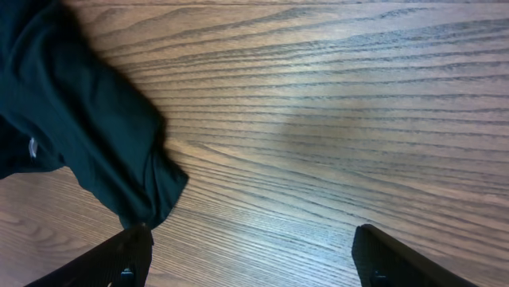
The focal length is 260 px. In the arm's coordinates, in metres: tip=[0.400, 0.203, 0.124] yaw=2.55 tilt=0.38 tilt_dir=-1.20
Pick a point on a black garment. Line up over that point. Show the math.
Black garment: pixel (71, 106)
Going straight down, the gripper lands at: (301, 152)
Offset right in the picture: about -0.217 m
Offset up in the picture: about 0.034 m
Picture right, in the arm's axes = (cos(yaw), sin(yaw)) = (cos(2.55), sin(2.55)) = (-0.830, 0.558)
Picture up, in the arm's axes = (-sin(yaw), cos(yaw)) = (-0.558, -0.830)
Move = offset right * picture right + offset up * picture up = -0.217 * (-0.830, 0.558) + 0.034 * (-0.558, -0.830) = (0.161, -0.149) m
New position = tip + move = (0.400, 0.203) + (0.161, -0.149) = (0.561, 0.054) m
Distance to move = sqrt(0.161^2 + (-0.149)^2) = 0.219 m
Lined up to begin with (within 0.02 m)? 0.219 >= 0.02, so no
